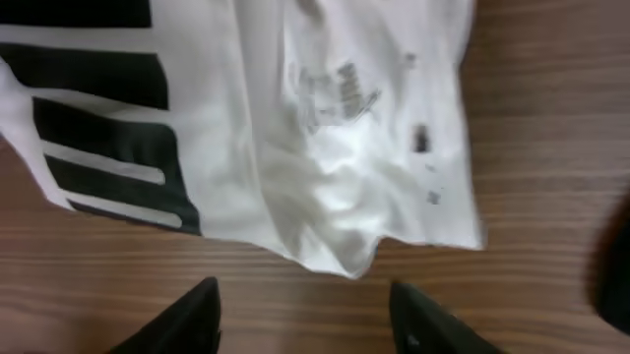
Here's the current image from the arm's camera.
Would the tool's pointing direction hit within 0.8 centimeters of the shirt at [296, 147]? No.
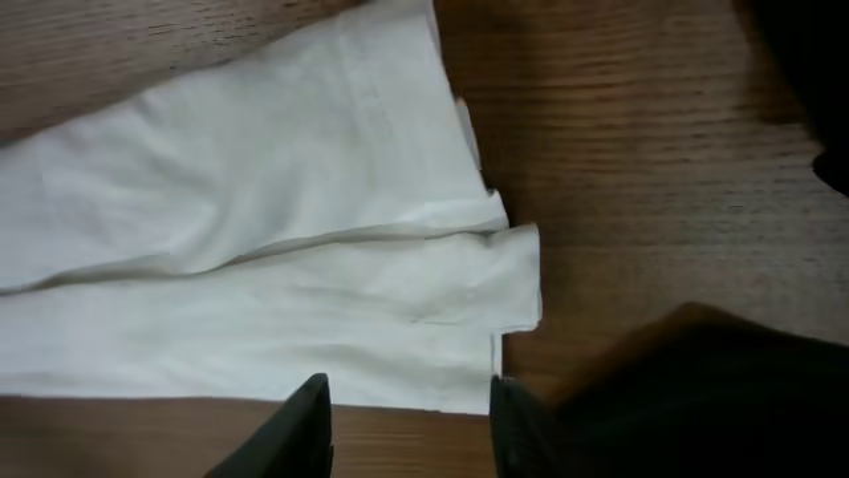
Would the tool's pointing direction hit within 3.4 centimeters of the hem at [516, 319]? No.
